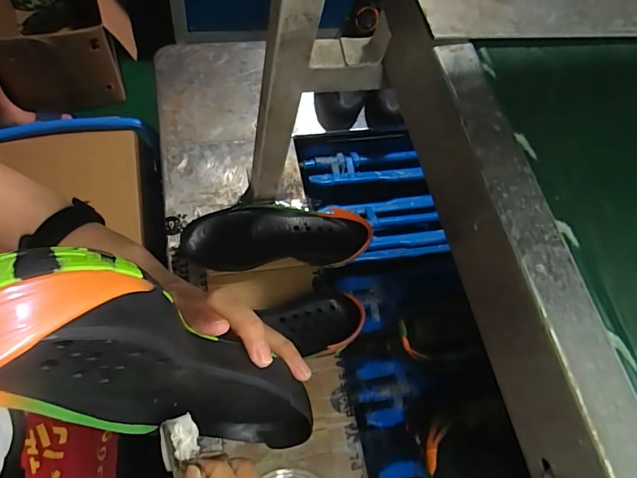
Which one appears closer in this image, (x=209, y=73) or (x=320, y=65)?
(x=320, y=65)

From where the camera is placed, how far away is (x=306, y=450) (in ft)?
1.850

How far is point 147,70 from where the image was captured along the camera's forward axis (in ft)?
5.387

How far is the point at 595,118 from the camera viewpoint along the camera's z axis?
367mm

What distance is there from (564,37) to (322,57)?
0.728 ft

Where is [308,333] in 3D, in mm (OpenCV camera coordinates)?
(-16, 135, 610)

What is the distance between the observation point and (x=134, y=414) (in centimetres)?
25.9

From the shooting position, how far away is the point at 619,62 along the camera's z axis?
40.5 centimetres

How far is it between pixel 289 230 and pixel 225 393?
0.392m

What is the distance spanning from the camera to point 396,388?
649 millimetres

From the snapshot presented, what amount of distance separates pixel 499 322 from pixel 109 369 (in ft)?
0.895

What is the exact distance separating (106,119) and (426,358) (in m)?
0.747

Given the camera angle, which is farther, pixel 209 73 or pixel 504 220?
pixel 209 73

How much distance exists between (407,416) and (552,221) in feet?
1.403

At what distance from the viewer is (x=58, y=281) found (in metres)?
0.123

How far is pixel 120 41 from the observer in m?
1.355

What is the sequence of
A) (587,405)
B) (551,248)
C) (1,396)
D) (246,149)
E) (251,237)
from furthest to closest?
1. (246,149)
2. (251,237)
3. (551,248)
4. (587,405)
5. (1,396)

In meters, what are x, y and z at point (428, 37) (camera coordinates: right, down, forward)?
(0.093, -0.173, 0.375)

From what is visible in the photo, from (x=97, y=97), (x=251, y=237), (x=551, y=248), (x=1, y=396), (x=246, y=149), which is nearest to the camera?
(x=1, y=396)

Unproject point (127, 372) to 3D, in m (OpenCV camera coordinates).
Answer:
(-0.098, 0.068, 0.208)

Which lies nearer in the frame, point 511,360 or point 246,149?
point 511,360

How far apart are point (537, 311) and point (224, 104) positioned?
636 millimetres

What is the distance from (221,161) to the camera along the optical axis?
72.7 cm
